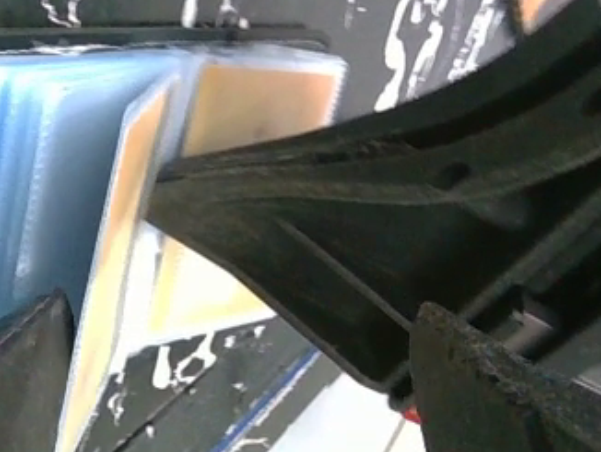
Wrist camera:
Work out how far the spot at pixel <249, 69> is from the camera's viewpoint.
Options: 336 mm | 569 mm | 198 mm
198 mm
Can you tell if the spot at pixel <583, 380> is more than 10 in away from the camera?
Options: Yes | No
No
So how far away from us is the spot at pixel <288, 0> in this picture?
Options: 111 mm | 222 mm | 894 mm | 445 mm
222 mm
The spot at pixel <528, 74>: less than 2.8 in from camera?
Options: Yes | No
No
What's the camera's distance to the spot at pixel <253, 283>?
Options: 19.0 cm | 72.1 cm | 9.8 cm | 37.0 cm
19.0 cm
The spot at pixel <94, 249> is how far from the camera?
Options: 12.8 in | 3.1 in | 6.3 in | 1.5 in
6.3 in
